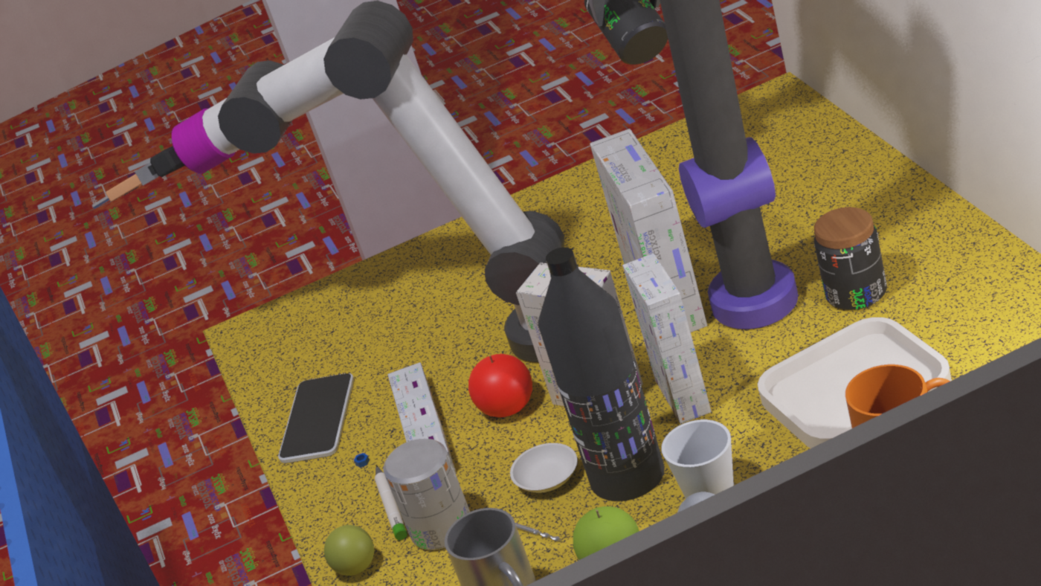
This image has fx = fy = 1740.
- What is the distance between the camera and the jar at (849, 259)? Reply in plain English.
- As far as I can tell, the jar at (849, 259) is 2.07 meters from the camera.
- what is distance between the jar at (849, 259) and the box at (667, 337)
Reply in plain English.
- The direct distance between the jar at (849, 259) and the box at (667, 337) works out to 0.27 meters.
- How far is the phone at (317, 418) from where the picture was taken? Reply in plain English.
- The distance from the camera to the phone at (317, 418) is 2.22 meters.
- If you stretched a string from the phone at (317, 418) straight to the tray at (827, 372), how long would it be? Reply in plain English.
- The straight-line distance between the phone at (317, 418) and the tray at (827, 372) is 0.65 meters.
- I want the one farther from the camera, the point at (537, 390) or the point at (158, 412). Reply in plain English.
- Of the point at (537, 390) and the point at (158, 412), the camera is farther from the point at (158, 412).
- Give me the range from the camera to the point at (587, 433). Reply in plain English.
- The depth of the point at (587, 433) is 1.90 meters.
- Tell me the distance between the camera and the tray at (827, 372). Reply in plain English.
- The tray at (827, 372) sits 2.04 meters from the camera.
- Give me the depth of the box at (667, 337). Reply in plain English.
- Along the camera's viewing axis, the box at (667, 337) is 1.97 meters out.
